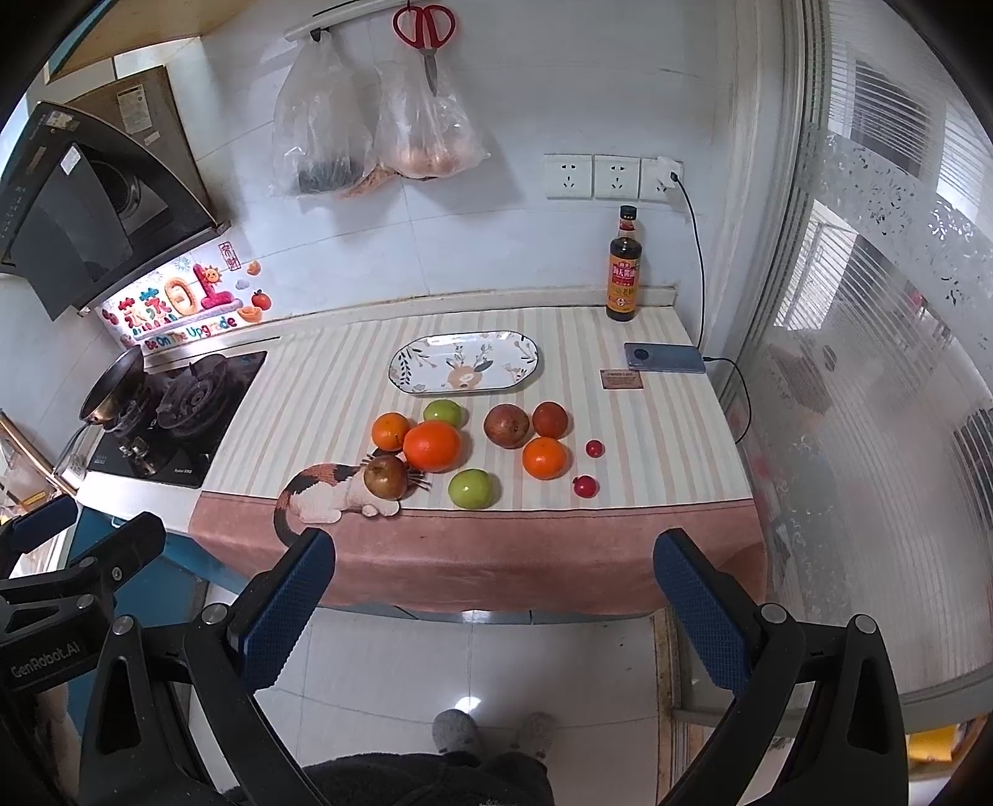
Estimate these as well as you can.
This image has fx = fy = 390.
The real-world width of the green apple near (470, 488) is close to 59 millimeters.
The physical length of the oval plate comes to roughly 279 millimeters.
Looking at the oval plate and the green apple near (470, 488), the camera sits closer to the green apple.
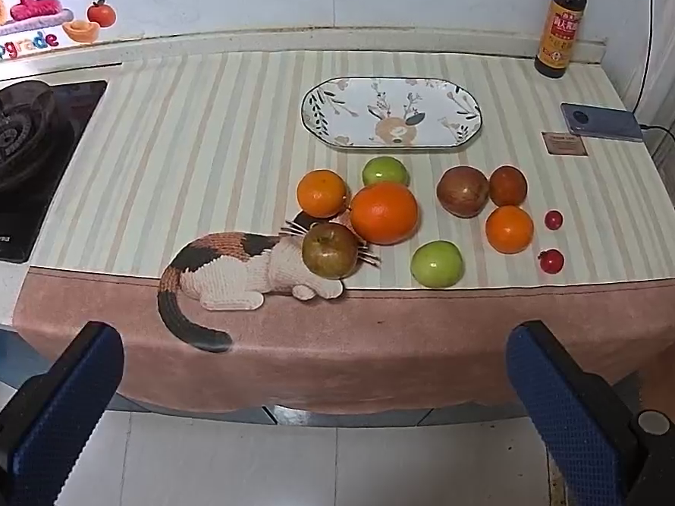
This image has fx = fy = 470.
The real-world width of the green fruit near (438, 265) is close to 62 millimeters.
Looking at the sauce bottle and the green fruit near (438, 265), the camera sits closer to the green fruit.
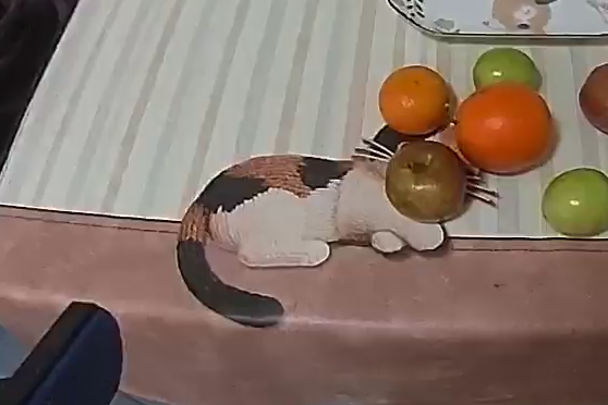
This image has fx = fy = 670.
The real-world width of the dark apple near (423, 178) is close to 65 millimeters.
